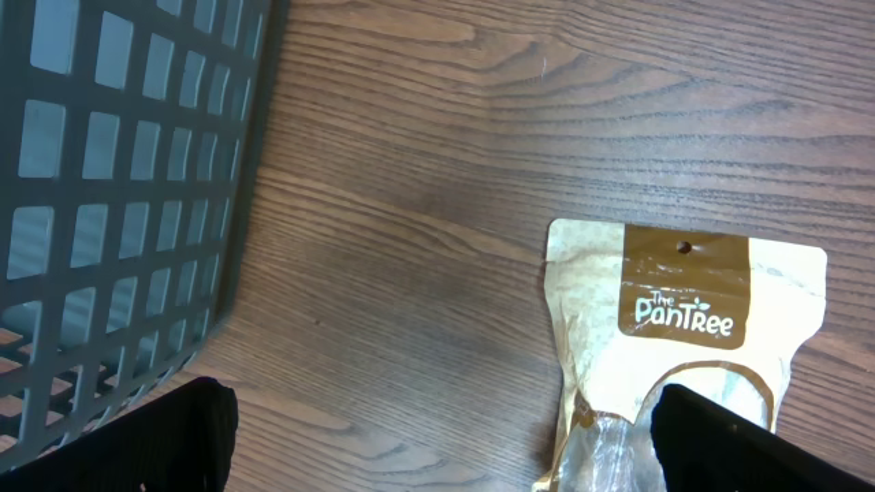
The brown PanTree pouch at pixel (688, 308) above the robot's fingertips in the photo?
yes
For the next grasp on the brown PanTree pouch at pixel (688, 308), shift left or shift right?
right
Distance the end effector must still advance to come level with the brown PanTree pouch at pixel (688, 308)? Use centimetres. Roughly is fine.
14
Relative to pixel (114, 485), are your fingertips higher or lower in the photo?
higher
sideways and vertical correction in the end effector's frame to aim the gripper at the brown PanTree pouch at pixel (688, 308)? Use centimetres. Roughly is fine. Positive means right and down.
(14, 7)
